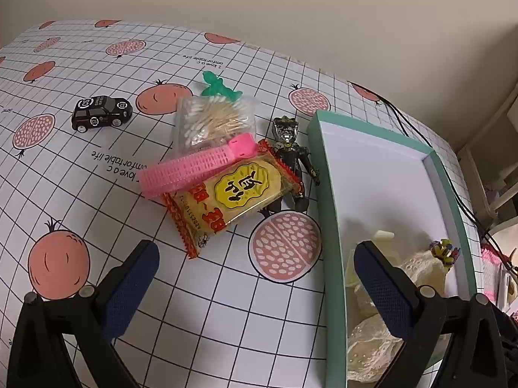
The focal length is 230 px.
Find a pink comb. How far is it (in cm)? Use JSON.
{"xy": [180, 173], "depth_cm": 17.7}
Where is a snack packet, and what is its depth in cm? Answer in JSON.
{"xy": [246, 187], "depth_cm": 16.9}
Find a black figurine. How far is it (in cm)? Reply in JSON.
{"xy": [288, 151], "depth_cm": 21.1}
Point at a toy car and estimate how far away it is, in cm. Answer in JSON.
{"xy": [94, 112], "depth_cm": 19.1}
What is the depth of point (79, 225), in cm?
15.1
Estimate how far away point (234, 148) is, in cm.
19.7
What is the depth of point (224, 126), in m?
0.213
